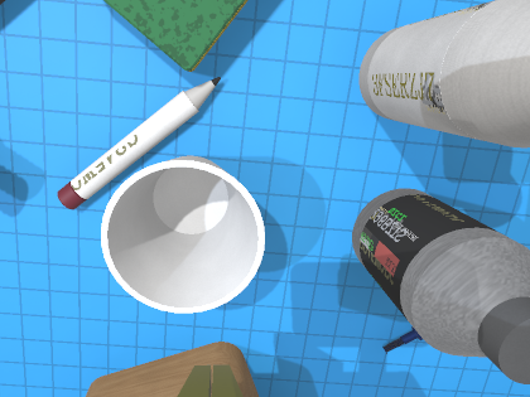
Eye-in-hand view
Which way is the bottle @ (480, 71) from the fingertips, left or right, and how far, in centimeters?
8.6 cm right.
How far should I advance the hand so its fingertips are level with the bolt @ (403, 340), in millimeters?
Around 142 mm.
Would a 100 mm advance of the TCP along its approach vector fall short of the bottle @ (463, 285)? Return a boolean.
False
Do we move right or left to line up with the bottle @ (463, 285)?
Right.
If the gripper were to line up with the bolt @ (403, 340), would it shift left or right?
Right.
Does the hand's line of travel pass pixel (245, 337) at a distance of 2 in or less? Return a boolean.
False
